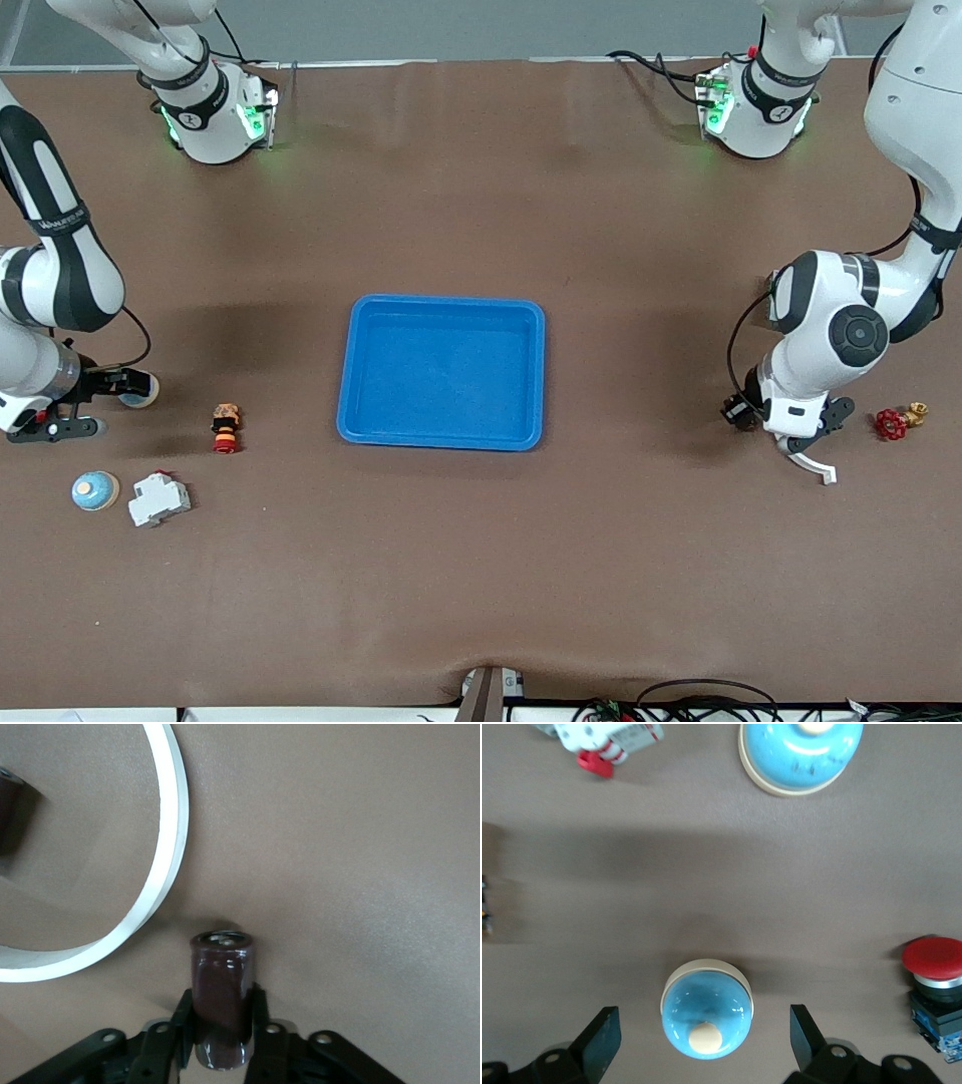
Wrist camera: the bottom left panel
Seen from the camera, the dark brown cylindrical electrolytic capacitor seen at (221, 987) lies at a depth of 13 centimeters.
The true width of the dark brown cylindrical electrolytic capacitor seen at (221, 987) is 3 centimeters.
